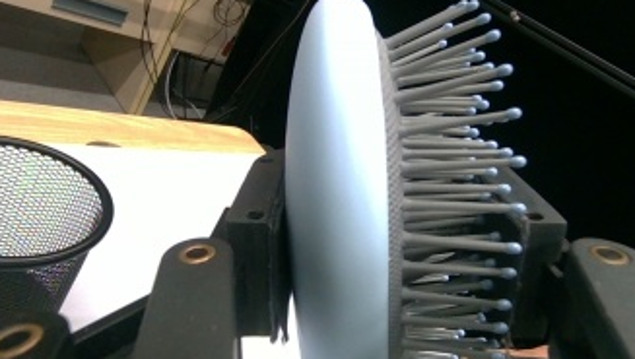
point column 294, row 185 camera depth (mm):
79
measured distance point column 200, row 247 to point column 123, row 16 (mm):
1552
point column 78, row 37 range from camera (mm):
1901
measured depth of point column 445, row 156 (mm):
89
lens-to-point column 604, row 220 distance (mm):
1029
